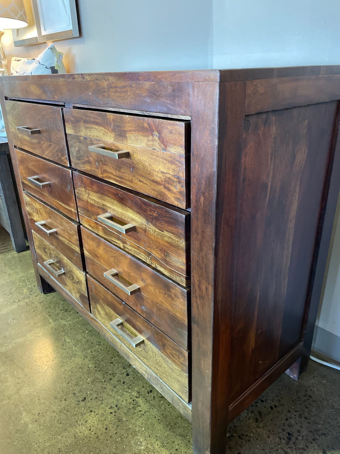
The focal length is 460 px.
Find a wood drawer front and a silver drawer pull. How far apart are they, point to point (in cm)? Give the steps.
Wood drawer front: pixel (142, 147), depth ≈ 159.4 cm
Silver drawer pull: pixel (108, 152), depth ≈ 166.2 cm
Offset in the image plane ≈ 12.6 cm
Depth offset = 166.2 - 159.4 = 6.8 cm
Total distance = sqrt(offset in the image plane^2 + depth offset^2) = sqrt(12.6^2 + 6.8^2) = 14.3 cm
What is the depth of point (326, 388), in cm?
218.1
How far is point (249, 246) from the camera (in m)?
1.611
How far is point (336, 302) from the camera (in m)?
2.205
